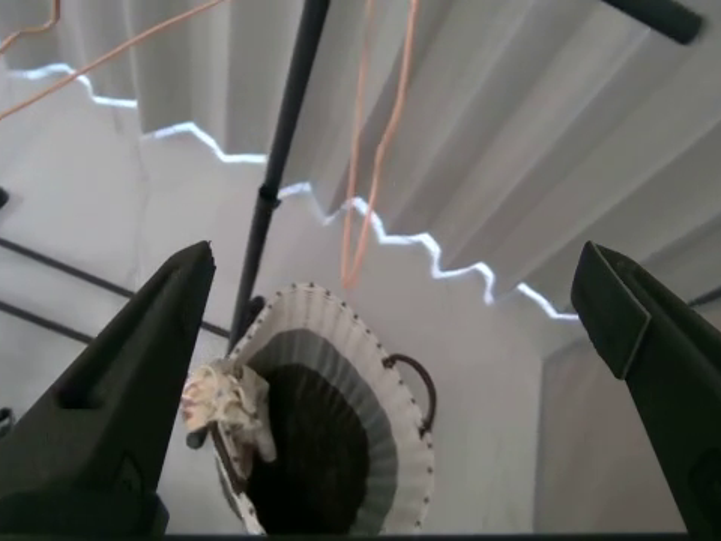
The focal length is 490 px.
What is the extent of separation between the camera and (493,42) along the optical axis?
97.1 centimetres

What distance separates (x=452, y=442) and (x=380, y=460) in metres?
0.41

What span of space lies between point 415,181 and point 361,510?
2.695 feet

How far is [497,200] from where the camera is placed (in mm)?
1258

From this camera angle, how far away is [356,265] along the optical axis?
1435 millimetres

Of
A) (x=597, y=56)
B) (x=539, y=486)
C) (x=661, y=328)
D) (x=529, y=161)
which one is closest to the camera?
(x=661, y=328)

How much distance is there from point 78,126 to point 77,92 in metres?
0.13

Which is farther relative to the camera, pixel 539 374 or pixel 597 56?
pixel 539 374

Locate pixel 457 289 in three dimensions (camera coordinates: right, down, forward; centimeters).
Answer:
(30.5, 5.9, 153.5)

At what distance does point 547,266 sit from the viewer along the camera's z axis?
1438 millimetres

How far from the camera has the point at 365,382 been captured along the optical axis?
96.0 cm

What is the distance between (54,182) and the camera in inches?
51.04

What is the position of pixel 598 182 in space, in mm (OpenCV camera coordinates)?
(559, -207, 1135)

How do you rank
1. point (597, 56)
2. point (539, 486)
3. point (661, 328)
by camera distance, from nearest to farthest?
point (661, 328)
point (597, 56)
point (539, 486)

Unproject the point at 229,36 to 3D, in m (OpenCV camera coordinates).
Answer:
(-0.310, -0.550, 1.133)

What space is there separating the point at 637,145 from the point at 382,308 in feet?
2.50

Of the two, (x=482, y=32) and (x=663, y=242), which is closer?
(x=482, y=32)

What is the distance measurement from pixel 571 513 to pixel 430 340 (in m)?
0.56

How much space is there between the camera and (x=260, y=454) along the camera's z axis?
909 millimetres

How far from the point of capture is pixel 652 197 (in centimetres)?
113.2

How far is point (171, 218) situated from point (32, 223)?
33.9 cm

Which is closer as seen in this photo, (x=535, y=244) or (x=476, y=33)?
(x=476, y=33)

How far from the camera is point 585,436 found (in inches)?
49.70
